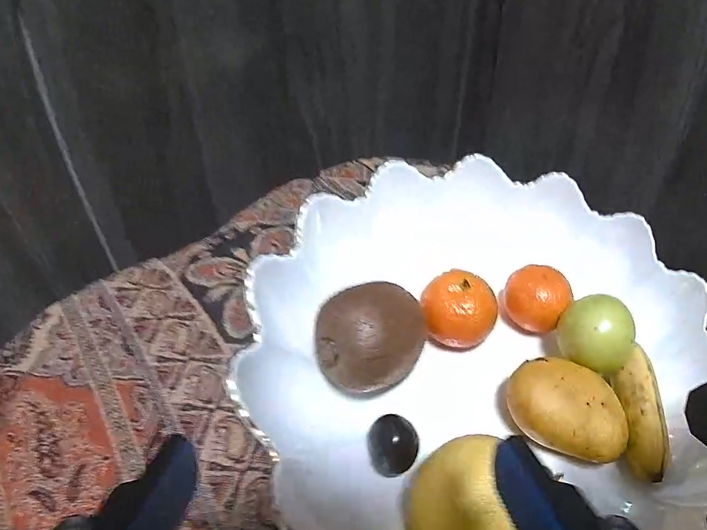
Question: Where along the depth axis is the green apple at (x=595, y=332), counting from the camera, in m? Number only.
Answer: 0.208

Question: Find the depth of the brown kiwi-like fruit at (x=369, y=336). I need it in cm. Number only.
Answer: 20.4

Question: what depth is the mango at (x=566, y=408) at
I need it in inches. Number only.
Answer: 7.6

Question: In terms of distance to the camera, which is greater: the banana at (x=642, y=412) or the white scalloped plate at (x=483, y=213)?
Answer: white scalloped plate

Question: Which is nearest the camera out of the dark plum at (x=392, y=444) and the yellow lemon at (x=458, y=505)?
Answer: yellow lemon

